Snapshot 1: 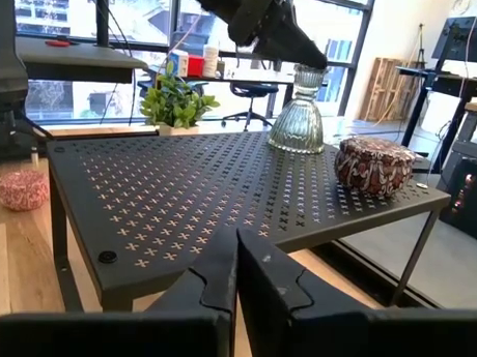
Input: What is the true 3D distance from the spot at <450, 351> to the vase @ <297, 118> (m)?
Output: 0.364 m
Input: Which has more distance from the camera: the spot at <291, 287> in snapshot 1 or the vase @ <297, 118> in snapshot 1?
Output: the vase @ <297, 118> in snapshot 1
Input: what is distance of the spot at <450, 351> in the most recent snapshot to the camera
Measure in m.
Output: 0.039 m
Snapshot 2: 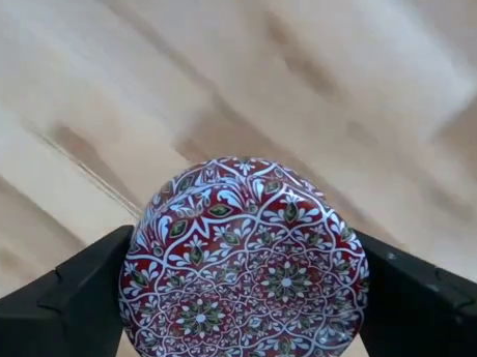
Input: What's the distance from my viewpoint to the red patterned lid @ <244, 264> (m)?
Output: 0.081 m
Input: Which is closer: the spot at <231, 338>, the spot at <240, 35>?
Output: the spot at <231, 338>
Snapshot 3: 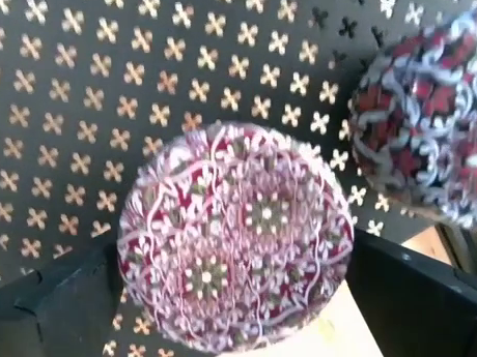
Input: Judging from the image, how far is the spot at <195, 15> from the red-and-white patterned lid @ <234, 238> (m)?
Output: 0.079 m
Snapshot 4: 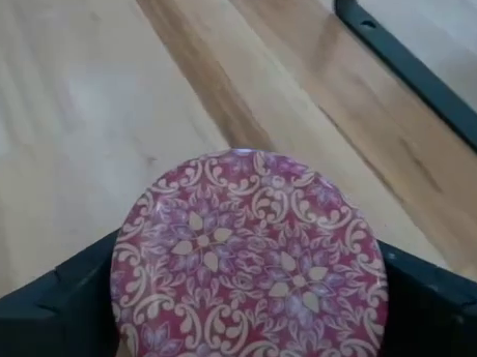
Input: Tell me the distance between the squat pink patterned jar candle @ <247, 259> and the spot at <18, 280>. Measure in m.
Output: 0.088 m
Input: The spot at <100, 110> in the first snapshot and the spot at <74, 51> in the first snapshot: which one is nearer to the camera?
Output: the spot at <74, 51> in the first snapshot
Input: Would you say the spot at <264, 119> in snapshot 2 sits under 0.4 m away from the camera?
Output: yep
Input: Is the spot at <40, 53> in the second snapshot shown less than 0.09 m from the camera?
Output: nope
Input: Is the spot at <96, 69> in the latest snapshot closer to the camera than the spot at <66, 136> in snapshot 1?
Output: yep
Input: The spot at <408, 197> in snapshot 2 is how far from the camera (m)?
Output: 0.165 m
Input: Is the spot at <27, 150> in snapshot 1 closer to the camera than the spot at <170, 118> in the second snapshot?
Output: nope
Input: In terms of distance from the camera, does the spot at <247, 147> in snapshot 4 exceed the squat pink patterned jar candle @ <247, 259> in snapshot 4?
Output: yep
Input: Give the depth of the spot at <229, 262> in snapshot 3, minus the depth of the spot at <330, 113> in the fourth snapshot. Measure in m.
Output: -0.070 m
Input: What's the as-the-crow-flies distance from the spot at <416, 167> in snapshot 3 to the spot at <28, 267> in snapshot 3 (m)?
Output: 0.134 m
